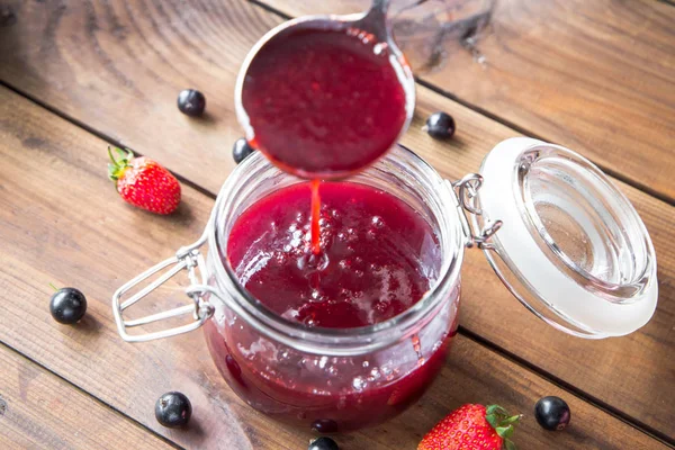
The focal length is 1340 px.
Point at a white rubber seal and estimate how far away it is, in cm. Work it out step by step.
Position in the image: (542, 266)
Opposite edges: (482, 167), (619, 333)
Size in pixels = sqrt((619 - 482)^2 + (333 - 167)^2) = 215 px
Physical size ≈ 7.8 cm
Distance = focal length * physical size / size in pixels = 1340 * 7.8 / 215 = 48.6 cm
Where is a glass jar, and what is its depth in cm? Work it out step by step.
Position in the image: (406, 350)
Opposite edges: (123, 336), (640, 224)
Size in pixels = sqrt((640 - 123)^2 + (336 - 224)^2) = 529 px
Physical size ≈ 19.0 cm
Distance = focal length * physical size / size in pixels = 1340 * 19.0 / 529 = 48.1 cm
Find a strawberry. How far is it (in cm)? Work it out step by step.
Position in the image: (144, 182)
Opposite edges: (108, 154), (177, 206)
Size in pixels = sqrt((177 - 108)^2 + (206 - 154)^2) = 86 px
Physical size ≈ 3.5 cm
Distance = focal length * physical size / size in pixels = 1340 * 3.5 / 86 = 54.5 cm
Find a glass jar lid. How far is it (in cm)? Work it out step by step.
Position in the image: (565, 239)
Opposite edges: (493, 149), (637, 329)
Size in pixels = sqrt((637 - 493)^2 + (329 - 149)^2) = 231 px
Physical size ≈ 8.5 cm
Distance = focal length * physical size / size in pixels = 1340 * 8.5 / 231 = 49.3 cm
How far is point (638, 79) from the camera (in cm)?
60.0
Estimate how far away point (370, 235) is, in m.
0.491
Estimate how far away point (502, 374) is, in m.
0.531
